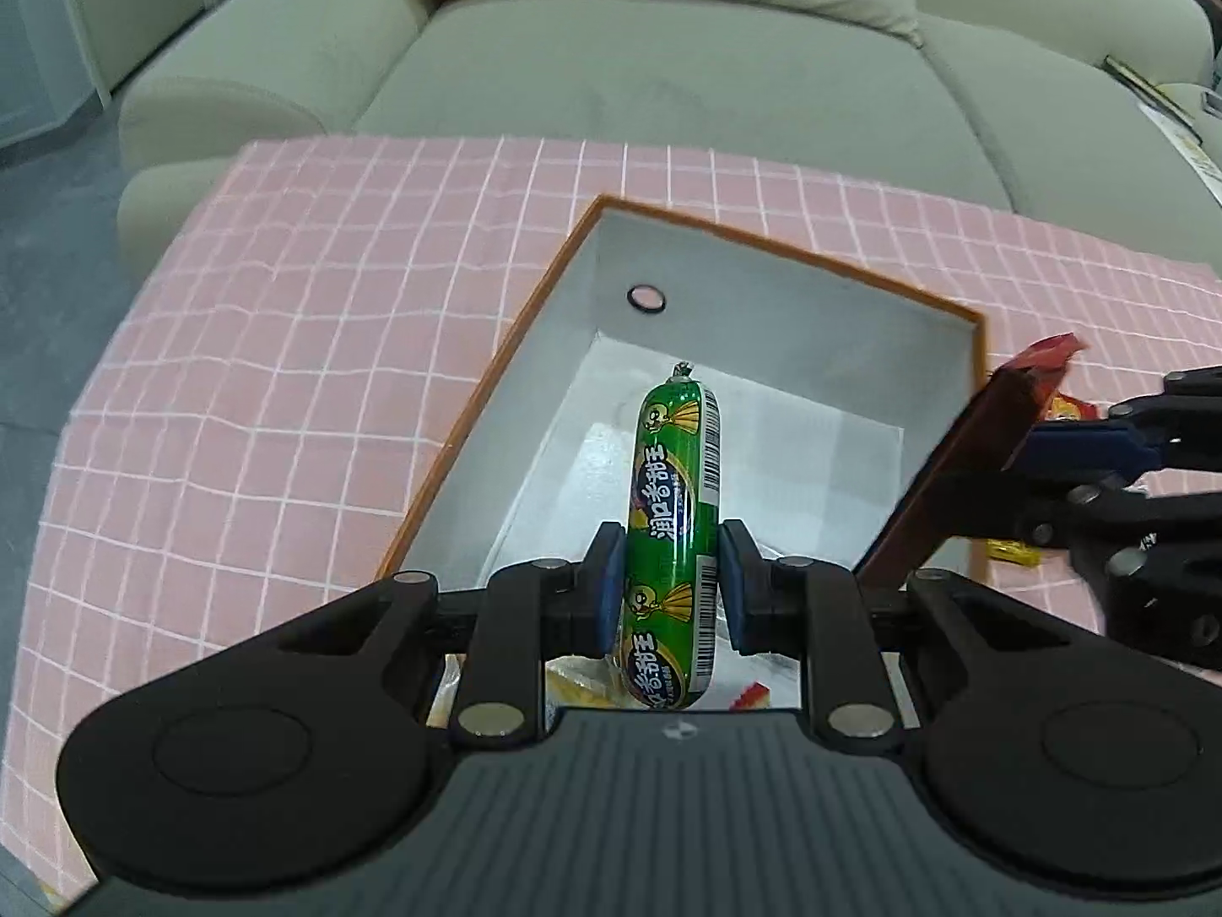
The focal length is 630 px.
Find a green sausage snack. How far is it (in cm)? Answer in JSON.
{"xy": [672, 524], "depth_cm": 14.0}
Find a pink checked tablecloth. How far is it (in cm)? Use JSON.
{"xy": [296, 330], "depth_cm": 37.3}
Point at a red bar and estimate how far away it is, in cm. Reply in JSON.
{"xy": [971, 457], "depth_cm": 14.8}
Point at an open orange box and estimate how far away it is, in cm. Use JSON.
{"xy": [541, 296], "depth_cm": 27.6}
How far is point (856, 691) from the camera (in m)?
0.065
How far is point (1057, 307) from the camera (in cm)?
48.8
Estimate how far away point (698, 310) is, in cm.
36.1
